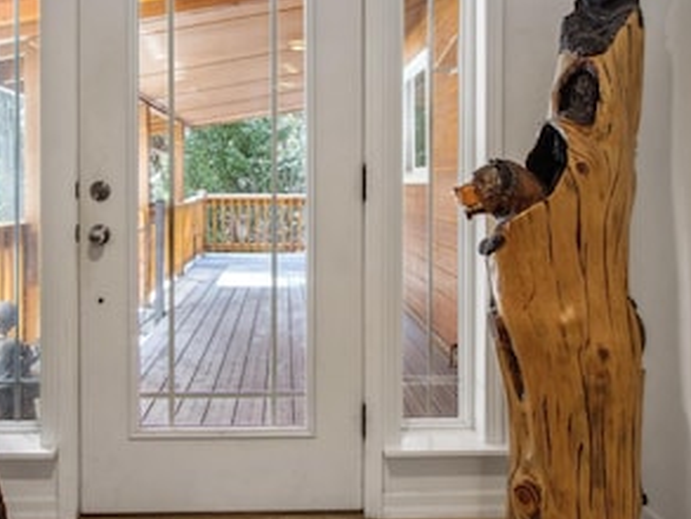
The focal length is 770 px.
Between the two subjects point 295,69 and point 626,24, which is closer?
point 626,24

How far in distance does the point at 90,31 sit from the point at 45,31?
0.46ft

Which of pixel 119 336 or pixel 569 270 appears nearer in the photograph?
pixel 569 270

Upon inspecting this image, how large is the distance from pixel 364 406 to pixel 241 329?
471mm

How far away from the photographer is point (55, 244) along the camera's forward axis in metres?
2.41

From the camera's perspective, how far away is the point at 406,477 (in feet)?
8.44

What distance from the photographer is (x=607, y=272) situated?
188 centimetres

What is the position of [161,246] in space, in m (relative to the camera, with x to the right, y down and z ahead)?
(-0.61, -0.05, 2.53)

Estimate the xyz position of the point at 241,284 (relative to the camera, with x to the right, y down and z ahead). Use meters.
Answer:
(-0.35, 0.08, 2.54)

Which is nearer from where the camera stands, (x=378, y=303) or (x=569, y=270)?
(x=569, y=270)

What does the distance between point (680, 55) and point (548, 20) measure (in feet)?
1.48

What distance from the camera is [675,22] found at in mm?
2201

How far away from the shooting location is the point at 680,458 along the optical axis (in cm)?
230

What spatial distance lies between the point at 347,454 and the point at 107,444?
30.7 inches

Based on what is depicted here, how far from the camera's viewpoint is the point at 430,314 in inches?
106

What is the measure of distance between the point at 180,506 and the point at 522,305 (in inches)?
53.0

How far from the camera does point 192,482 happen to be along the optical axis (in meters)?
2.54

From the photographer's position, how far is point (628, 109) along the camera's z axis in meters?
1.88

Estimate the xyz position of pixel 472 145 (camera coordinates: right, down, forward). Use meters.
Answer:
(0.42, -0.38, 2.57)

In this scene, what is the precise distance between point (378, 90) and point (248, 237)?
0.64m

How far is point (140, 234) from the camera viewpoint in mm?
2476
